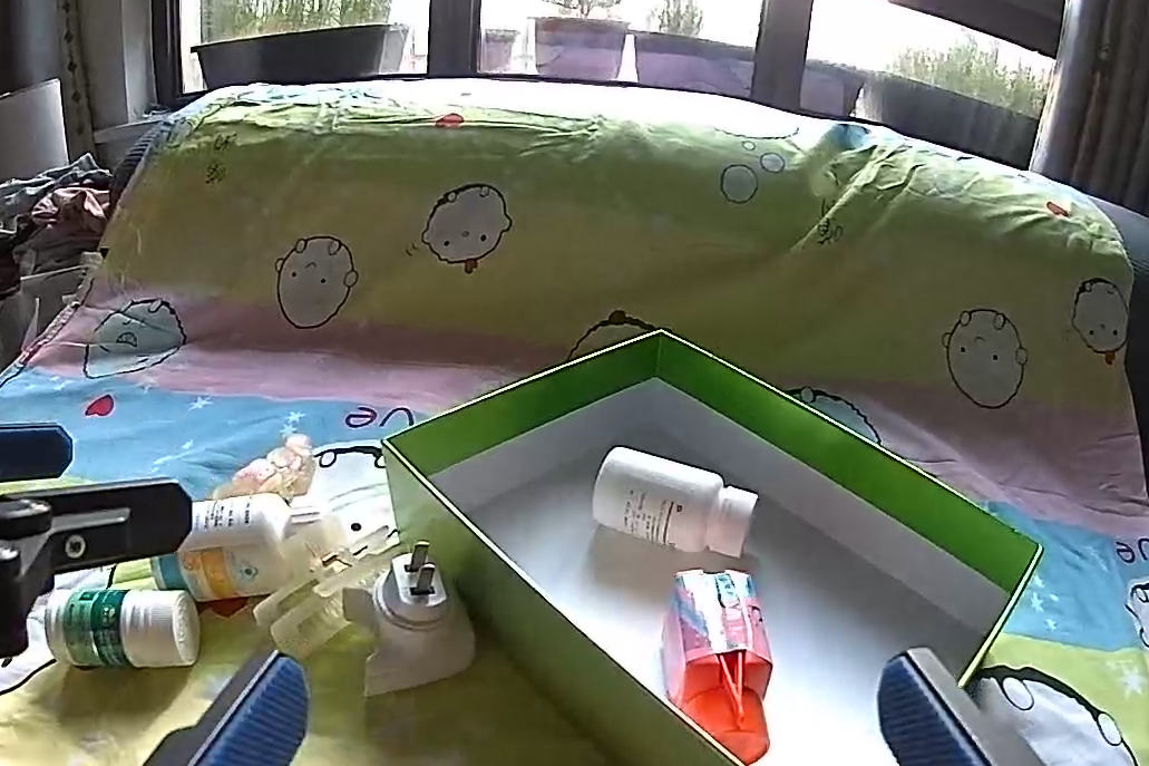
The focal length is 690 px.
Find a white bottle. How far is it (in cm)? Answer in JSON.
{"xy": [655, 498], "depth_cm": 35.6}
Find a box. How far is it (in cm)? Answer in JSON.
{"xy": [866, 559], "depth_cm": 37.6}
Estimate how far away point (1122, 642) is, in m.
0.334
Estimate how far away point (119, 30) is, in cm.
89.5
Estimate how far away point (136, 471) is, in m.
0.391
